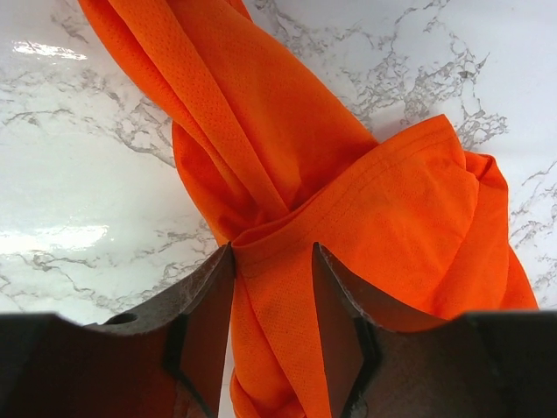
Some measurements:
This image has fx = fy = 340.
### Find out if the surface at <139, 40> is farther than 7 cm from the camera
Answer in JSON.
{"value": true}

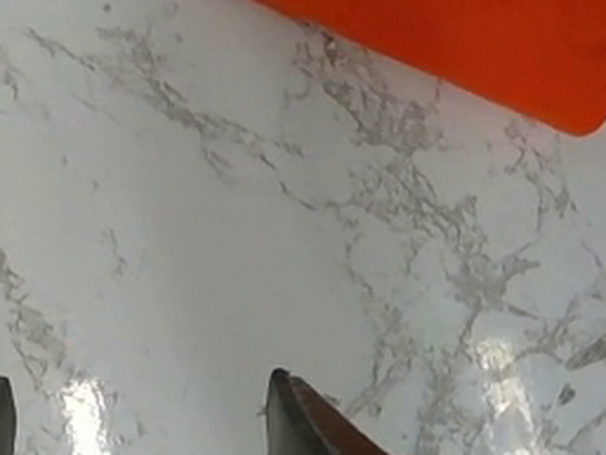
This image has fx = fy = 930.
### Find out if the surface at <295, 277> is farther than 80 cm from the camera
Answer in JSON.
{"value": false}

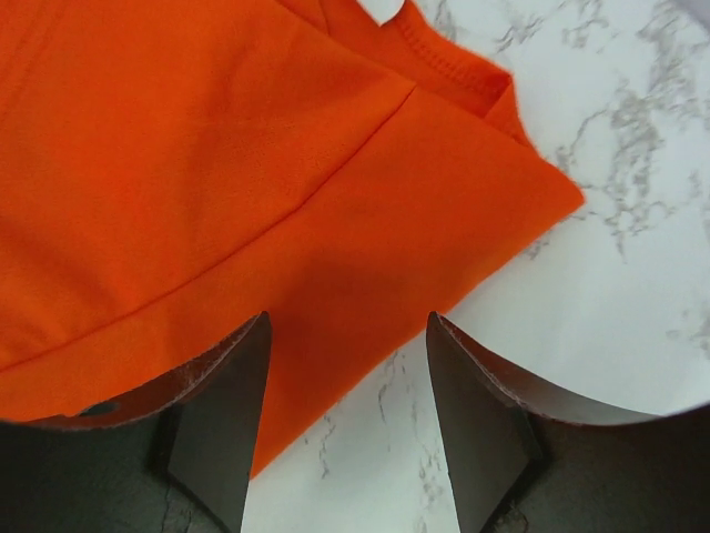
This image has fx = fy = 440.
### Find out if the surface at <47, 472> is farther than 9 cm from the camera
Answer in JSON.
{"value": false}

